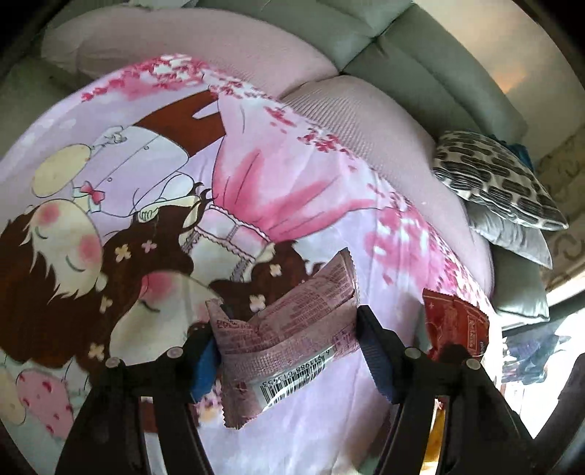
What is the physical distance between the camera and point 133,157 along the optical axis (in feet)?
0.471

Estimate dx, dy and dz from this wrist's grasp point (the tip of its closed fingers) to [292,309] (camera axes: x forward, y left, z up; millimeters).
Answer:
(-30, -1, 8)

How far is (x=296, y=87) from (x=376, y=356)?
0.506 metres

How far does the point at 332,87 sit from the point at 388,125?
0.521 ft

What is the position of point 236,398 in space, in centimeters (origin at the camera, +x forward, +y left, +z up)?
(8.5, 2.5, -6.7)

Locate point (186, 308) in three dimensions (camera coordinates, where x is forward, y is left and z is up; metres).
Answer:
(0.142, 0.074, -0.040)

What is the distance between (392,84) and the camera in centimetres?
58.8

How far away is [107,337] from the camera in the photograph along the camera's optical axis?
107mm

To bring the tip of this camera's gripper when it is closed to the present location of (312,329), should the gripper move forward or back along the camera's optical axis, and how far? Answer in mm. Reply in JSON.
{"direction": "back", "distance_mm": 35}

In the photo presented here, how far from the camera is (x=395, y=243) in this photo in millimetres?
266

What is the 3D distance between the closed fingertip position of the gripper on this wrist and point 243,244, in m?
0.072

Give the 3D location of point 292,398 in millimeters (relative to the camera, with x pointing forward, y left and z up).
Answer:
(148, -1, -115)

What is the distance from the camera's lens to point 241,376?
0.280ft

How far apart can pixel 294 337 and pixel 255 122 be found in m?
0.238

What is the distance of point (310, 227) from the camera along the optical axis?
21.4 cm

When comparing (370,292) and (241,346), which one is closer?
(241,346)

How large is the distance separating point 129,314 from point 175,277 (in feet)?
0.149

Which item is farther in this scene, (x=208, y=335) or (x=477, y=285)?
(x=477, y=285)

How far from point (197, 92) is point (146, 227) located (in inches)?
7.23

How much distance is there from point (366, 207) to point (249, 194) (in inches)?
5.87

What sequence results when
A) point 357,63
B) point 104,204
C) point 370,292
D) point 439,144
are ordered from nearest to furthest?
point 104,204
point 370,292
point 439,144
point 357,63

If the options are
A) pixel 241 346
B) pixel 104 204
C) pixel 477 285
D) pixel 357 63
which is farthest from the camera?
pixel 357 63

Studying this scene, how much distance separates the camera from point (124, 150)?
140 millimetres

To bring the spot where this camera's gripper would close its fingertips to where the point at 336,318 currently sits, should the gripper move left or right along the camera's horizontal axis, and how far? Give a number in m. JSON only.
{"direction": "right", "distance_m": 0.022}

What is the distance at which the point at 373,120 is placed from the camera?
399mm

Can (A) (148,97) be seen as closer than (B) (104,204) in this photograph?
No

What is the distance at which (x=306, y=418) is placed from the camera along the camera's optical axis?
14.6cm
